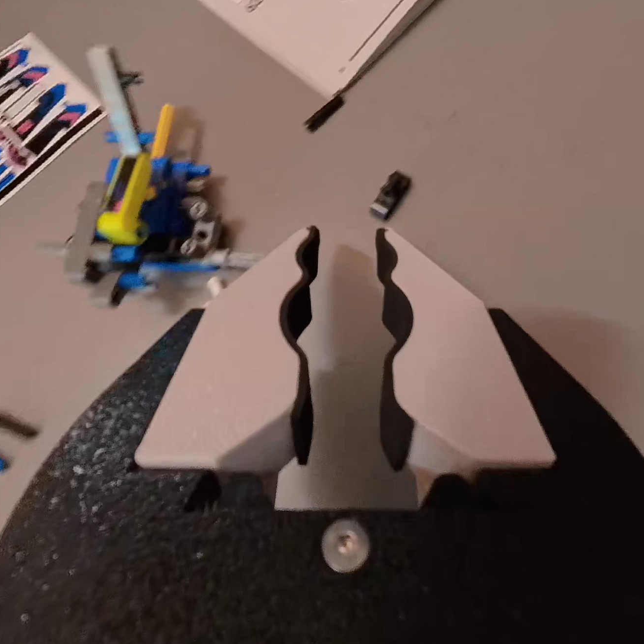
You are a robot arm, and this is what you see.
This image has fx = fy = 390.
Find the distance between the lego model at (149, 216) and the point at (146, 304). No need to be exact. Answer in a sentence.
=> From the lego model at (149, 216) to the point at (146, 304) it is 0.05 m.
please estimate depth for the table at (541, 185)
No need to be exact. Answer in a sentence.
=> The camera is separated from the table at (541, 185) by 0.16 m.
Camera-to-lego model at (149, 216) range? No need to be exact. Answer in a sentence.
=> The range from the camera to the lego model at (149, 216) is 0.15 m.
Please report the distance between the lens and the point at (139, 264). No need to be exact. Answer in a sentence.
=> The distance from the camera to the point at (139, 264) comes out to 0.16 m.
